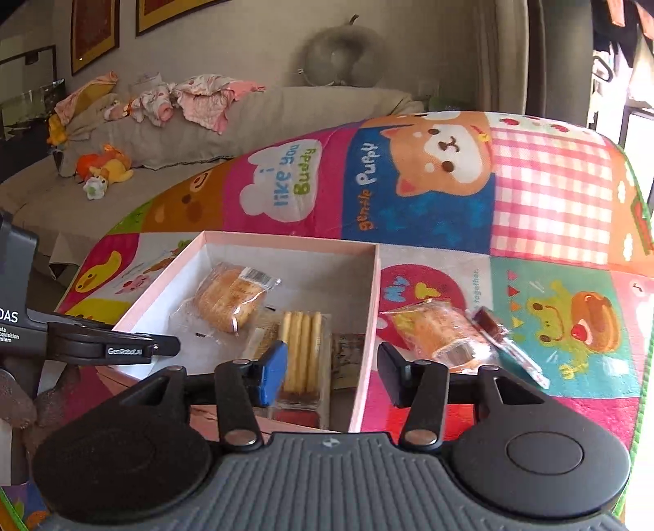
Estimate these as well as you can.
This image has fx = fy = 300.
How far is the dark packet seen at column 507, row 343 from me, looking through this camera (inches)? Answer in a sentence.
From where the picture was taken, the dark packet seen at column 507, row 343 is about 9.6 inches away.
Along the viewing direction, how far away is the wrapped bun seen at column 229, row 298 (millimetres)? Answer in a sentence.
In camera coordinates, the wrapped bun seen at column 229, row 298 has a depth of 277 millimetres.
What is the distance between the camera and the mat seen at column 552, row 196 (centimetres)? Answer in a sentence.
In camera coordinates, the mat seen at column 552, row 196 has a depth of 31.4 centimetres.
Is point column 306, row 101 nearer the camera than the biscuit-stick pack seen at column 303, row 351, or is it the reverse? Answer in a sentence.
Between point column 306, row 101 and the biscuit-stick pack seen at column 303, row 351, the one that comes first in depth is the biscuit-stick pack seen at column 303, row 351.
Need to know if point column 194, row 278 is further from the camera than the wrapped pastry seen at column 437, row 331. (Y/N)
Y.
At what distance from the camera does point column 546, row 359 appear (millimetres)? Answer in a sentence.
Measured from the camera, point column 546, row 359 is 246 millimetres away.
